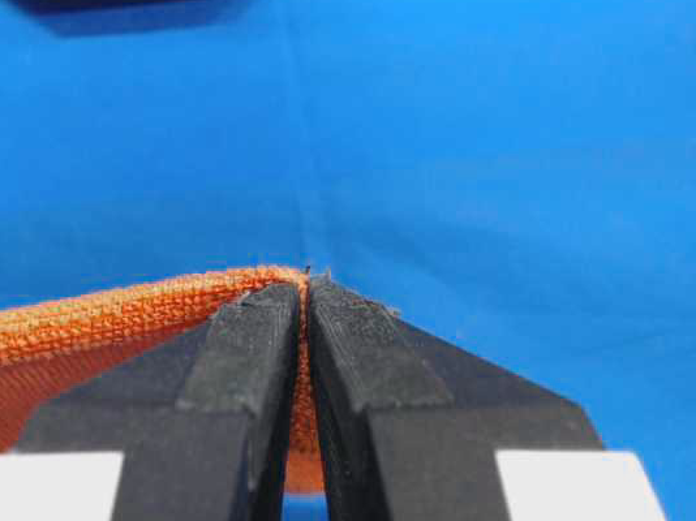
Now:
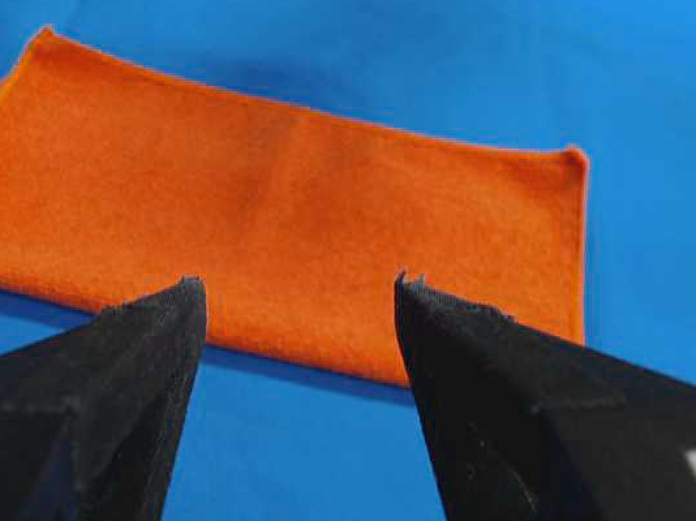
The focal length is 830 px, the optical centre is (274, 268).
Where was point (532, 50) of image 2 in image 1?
[297, 248]
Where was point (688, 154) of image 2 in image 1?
[562, 371]
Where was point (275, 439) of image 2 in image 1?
out of view
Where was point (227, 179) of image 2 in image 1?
out of view
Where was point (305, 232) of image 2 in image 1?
out of view
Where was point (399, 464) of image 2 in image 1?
out of view
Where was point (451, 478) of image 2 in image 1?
on the gripper
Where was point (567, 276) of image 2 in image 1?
out of view
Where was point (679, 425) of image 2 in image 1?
on the gripper
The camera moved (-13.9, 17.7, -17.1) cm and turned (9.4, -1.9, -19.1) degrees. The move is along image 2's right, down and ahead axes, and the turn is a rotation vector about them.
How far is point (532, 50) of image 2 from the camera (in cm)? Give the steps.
In image 1: (297, 248)
Lens distortion: small
With the camera's turn undone = (297, 248) rotated by (-9.4, 1.9, 19.1) degrees = (307, 396)
Parallax in y = 396 - 50 = 346 px
Pixels from centre = 396 - 268 = 128 px
Depth = (focal length * move down - pixels from centre * move ahead) / parallax = (830 * 17.7 - 128 * (-17.1)) / 346 = (14691 - (-2188.8)) / 346 = 16879.8 / 346 = 48.8 cm
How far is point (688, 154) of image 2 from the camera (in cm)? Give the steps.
In image 1: (562, 371)
Lens distortion: small
With the camera's turn undone = (562, 371) rotated by (-9.4, 1.9, 19.1) degrees = (530, 613)
Parallax in y = 613 - 154 = 459 px
Pixels from centre = 613 - 268 = 345 px
Depth = (focal length * move down - pixels from centre * move ahead) / parallax = (830 * 17.7 - 345 * (-17.1)) / 459 = (14691 - (-5899.5)) / 459 = 20590.5 / 459 = 44.9 cm
